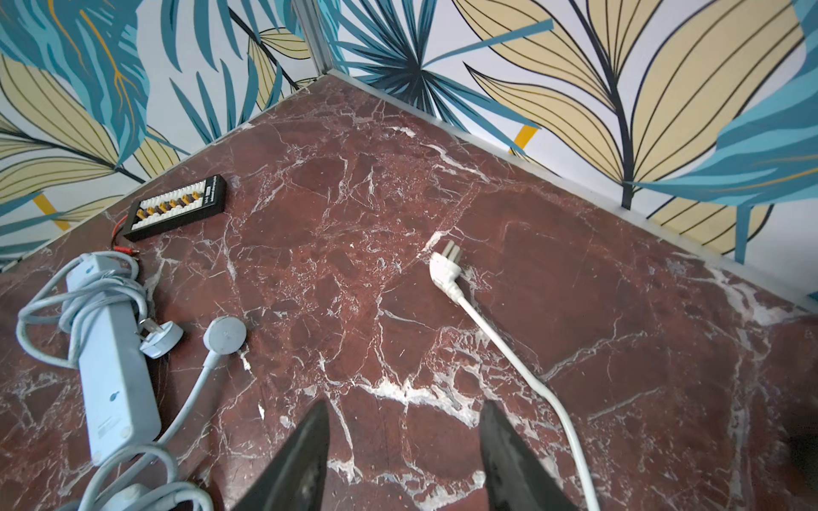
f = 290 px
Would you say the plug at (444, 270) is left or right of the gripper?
right

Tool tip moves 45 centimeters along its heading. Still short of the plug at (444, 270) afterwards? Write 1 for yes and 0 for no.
0

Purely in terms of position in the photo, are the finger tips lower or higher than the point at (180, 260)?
lower

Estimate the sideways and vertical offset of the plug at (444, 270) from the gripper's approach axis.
right 4.4 centimeters / down 6.8 centimeters

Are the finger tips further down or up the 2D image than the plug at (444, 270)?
down

